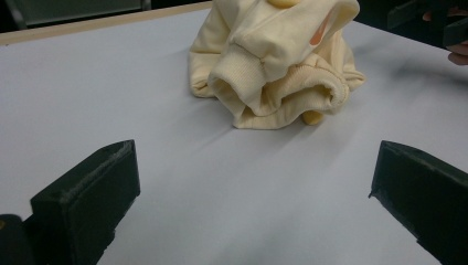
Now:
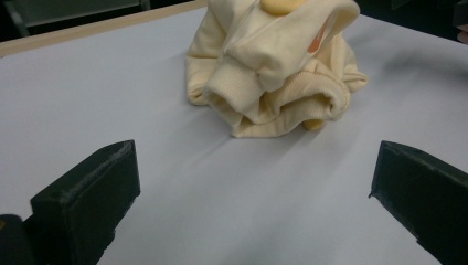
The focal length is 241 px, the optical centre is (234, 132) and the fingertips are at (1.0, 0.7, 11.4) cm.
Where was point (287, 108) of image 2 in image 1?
[288, 101]
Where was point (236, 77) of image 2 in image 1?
[242, 64]
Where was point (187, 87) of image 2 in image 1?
[190, 80]
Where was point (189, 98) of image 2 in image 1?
[192, 90]
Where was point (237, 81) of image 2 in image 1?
[243, 68]
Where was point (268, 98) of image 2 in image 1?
[270, 91]
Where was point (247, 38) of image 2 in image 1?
[253, 27]
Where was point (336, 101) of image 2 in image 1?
[335, 92]
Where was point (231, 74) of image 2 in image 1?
[237, 61]
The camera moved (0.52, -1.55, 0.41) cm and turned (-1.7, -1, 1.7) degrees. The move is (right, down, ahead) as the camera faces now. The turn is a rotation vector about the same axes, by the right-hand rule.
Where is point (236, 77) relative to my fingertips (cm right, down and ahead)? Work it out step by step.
Match in image 1: (242, 64)
Lens distortion: small
Corrected for the turn = (242, 64) rotated by (1.7, 1, -1.7) degrees = (244, 56)
Parallax in y = 56 - 77 = -21 px
Pixels from centre = 56 - 132 = -76 px
Depth = (focal length * move down - pixels from centre * move ahead) / parallax = (241 * (-1.55) - (-76) * 0.41) / (-21) = (-373.55 - (-31.16)) / (-21) = -342.39 / (-21) = 16.3 cm
Right of the camera = (x - centre x) * depth / focal length = (236 - 234) * 16.3 / 241 = 0.1 cm
Down from the camera = (y - centre y) * depth / focal length = (77 - 132) * 16.3 / 241 = -3.7 cm
Offset = (right, down, depth) - fingertips = (0.1, -3.7, 16.3) - (1.0, 0.7, 11.4) = (-0.9, -4.4, 4.9) cm
Is that point where the fingertips would close? no
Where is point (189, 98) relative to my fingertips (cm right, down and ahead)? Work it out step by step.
Match in image 1: (192, 90)
Lens distortion: small
Corrected for the turn = (192, 90) rotated by (1.7, 1, -1.7) degrees = (195, 84)
Parallax in y = 84 - 98 = -14 px
Pixels from centre = 84 - 132 = -48 px
Depth = (focal length * move down - pixels from centre * move ahead) / parallax = (241 * (-1.55) - (-48) * 0.41) / (-14) = (-373.55 - (-19.68)) / (-14) = -353.87 / (-14) = 25.3 cm
Right of the camera = (x - centre x) * depth / focal length = (189 - 234) * 25.3 / 241 = -4.7 cm
Down from the camera = (y - centre y) * depth / focal length = (98 - 132) * 25.3 / 241 = -3.6 cm
Offset = (right, down, depth) - fingertips = (-4.7, -3.6, 25.3) - (1.0, 0.7, 11.4) = (-5.7, -4.3, 13.9) cm
Is that point where the fingertips would close? no
